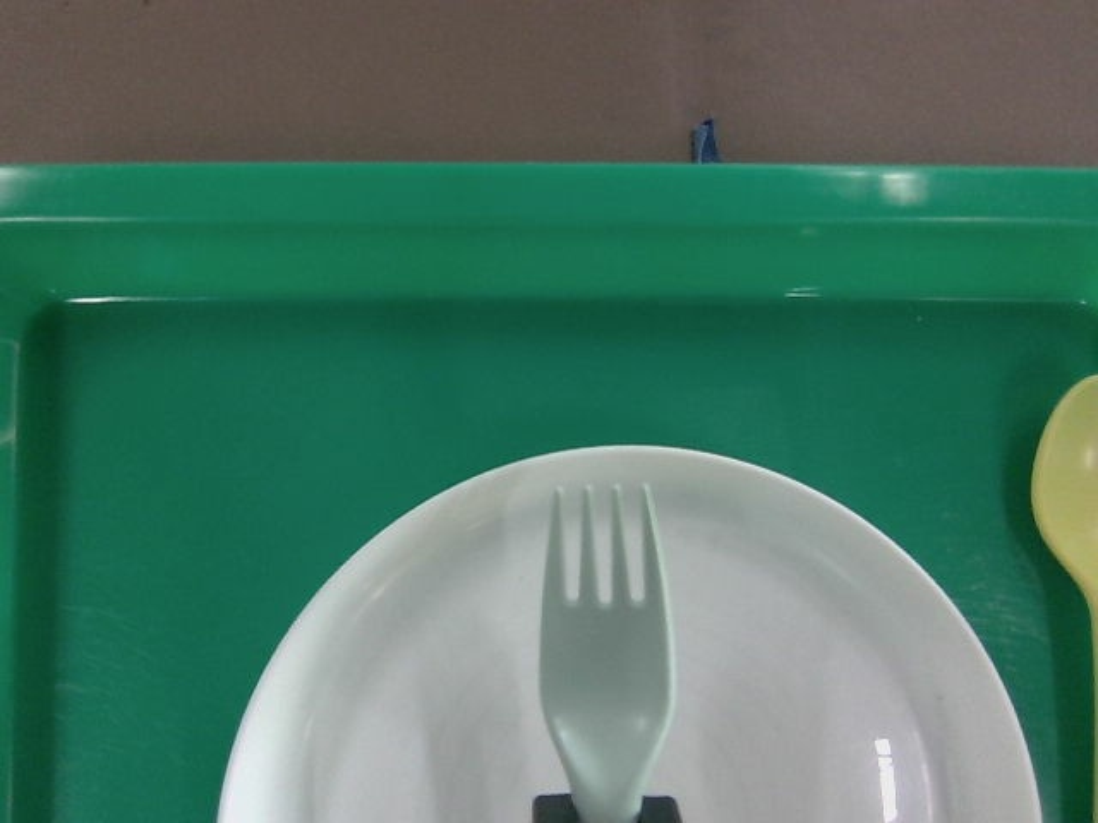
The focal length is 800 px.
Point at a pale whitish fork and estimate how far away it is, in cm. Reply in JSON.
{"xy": [608, 652], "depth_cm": 16.5}
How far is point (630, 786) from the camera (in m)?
0.143
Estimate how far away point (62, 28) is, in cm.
21.6
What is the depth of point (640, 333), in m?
0.212
